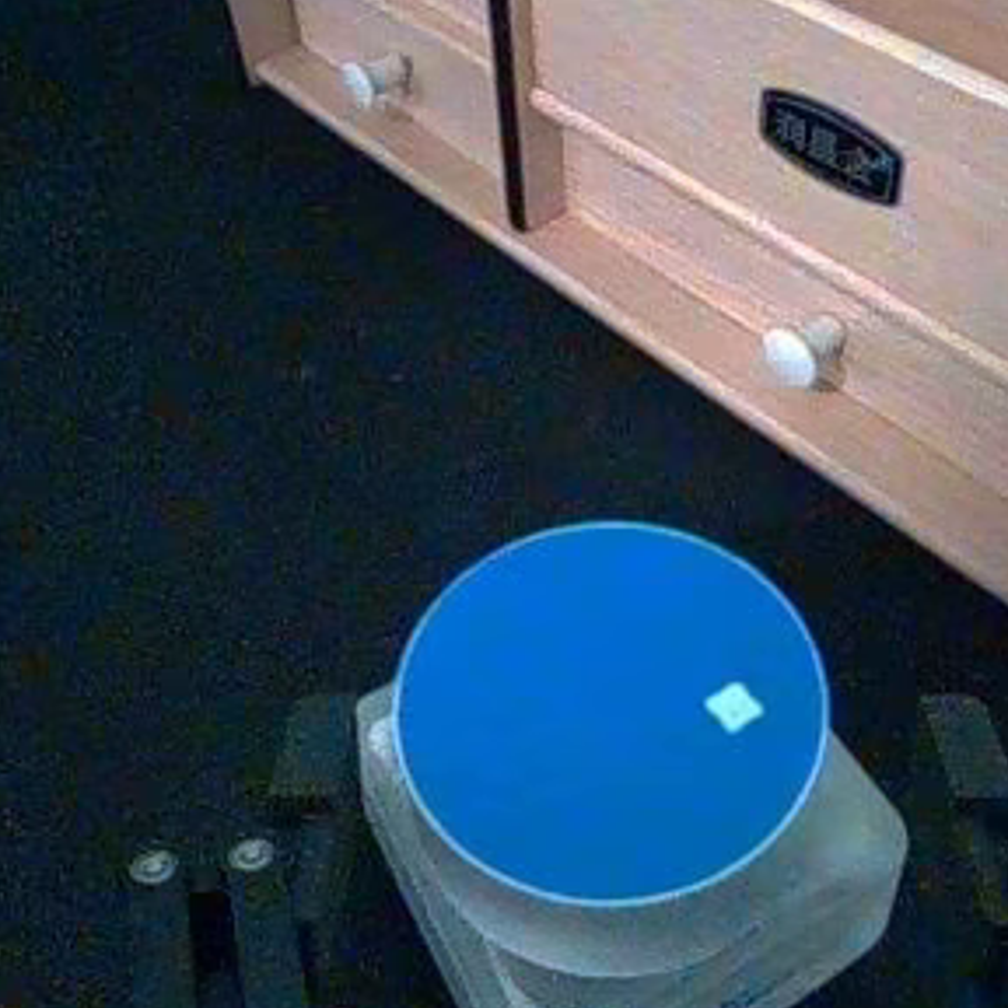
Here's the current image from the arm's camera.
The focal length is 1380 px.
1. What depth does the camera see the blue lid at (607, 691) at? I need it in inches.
I'd estimate 6.8 in.
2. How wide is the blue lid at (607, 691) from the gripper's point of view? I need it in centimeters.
roughly 5.3 cm
